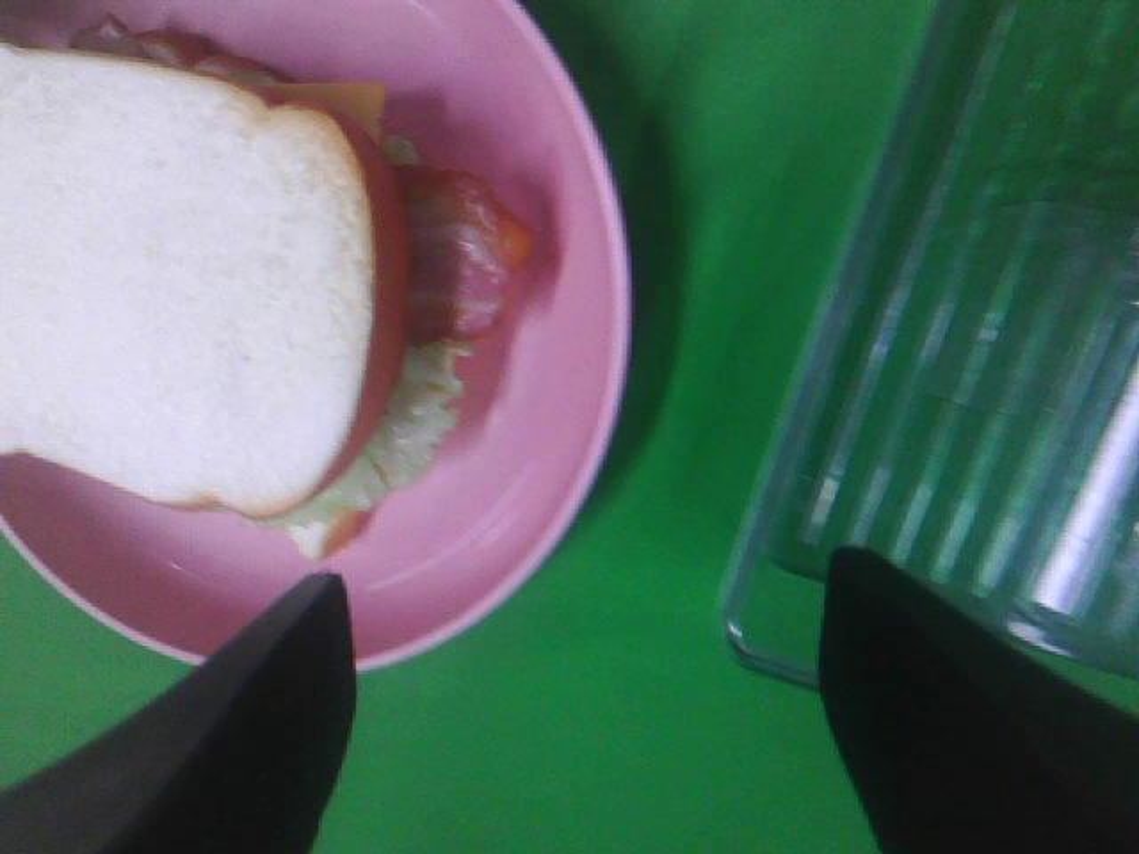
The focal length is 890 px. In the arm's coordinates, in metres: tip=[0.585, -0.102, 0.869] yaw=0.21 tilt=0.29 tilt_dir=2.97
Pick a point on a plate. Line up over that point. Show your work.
Plate: pixel (484, 96)
Spot straight below the gripper: (684, 395)
Gap right in the image ≈ -0.055 m
Gap up in the image ≈ 0.077 m
Image right, in the arm's axes = (cos(yaw), sin(yaw)) = (cos(0.21), sin(0.21)) = (0.978, 0.208)
Image up, in the arm's axes = (-sin(yaw), cos(yaw)) = (-0.208, 0.978)
Move = gap right * image right + gap up * image up = -0.055 * (0.978, 0.208) + 0.077 * (-0.208, 0.978) = (-0.070, 0.064) m
New position = tip + move = (0.585, -0.102) + (-0.070, 0.064) = (0.515, -0.038) m
Length of the move = sqrt((-0.070)^2 + 0.064^2) = 0.095 m
Lined up already (within 0.02 m)? 0.095 >= 0.02, so no
